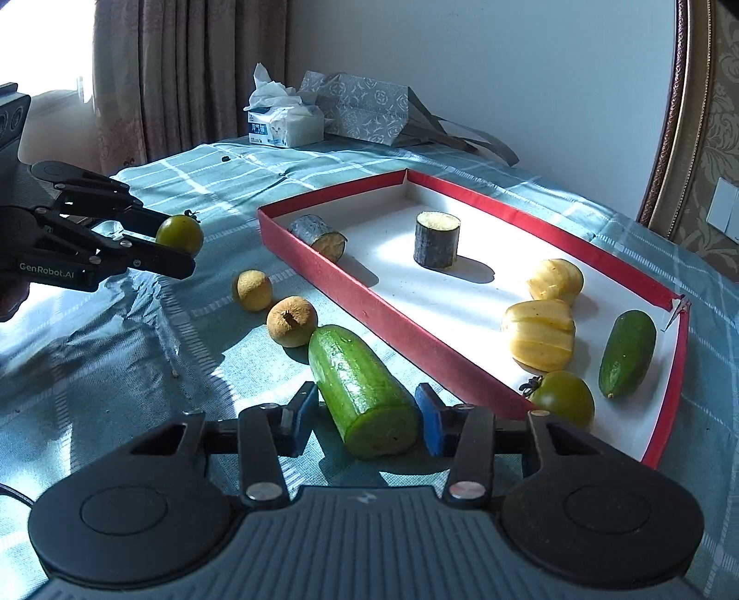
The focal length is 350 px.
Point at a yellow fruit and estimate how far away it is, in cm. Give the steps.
Position in the image: (252, 286)
Edge pixels: (252, 270), (252, 311)
Size in pixels = 311 - 270 = 41 px
Real size ≈ 2.6 cm
Distance from the camera = focal length × real size / size in pixels = 350 × 2.6 / 41 = 22.2 cm
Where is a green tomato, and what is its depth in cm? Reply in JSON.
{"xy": [180, 232], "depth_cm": 19.1}
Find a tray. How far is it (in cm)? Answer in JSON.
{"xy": [442, 319], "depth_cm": 21.6}
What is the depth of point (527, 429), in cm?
8.0
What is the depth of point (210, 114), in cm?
94.1
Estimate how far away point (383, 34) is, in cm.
74.9
